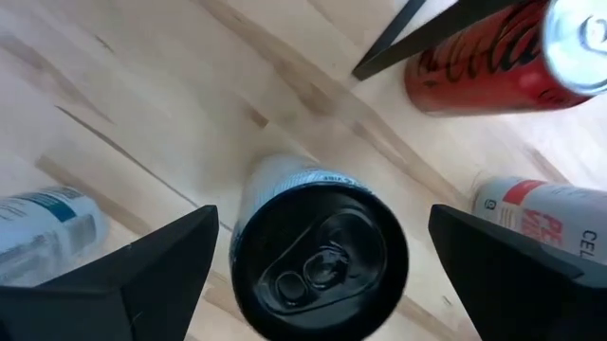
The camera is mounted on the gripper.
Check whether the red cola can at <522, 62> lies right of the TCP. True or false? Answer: True.
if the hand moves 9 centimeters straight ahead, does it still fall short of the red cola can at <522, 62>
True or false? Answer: False.
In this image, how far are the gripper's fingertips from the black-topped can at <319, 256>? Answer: About 1.8 centimeters.
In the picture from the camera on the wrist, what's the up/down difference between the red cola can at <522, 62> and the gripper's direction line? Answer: 5.2 centimeters up.
